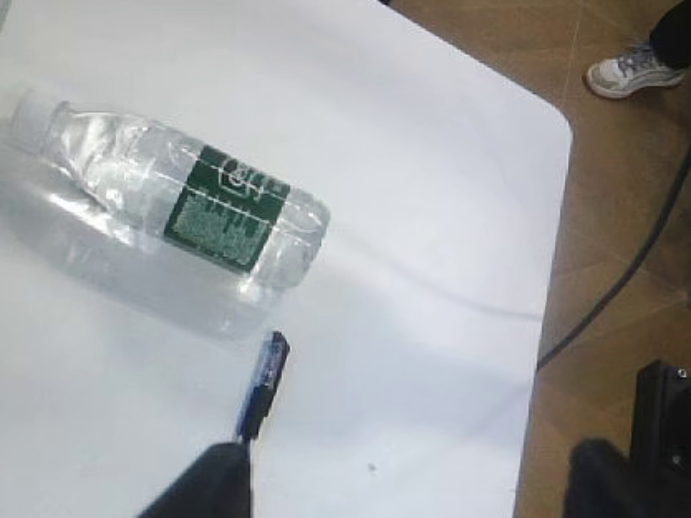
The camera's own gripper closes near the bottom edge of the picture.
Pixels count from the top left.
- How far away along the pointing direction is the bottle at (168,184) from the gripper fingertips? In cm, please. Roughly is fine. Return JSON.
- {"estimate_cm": 34}
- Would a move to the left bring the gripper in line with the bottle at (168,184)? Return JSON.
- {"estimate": true}
